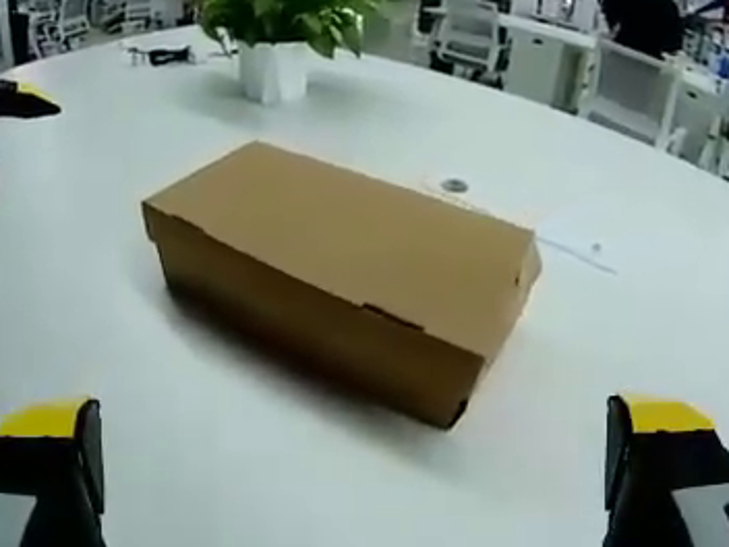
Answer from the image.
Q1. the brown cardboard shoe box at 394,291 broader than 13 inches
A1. No.

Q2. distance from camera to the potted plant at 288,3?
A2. About 28.9 inches.

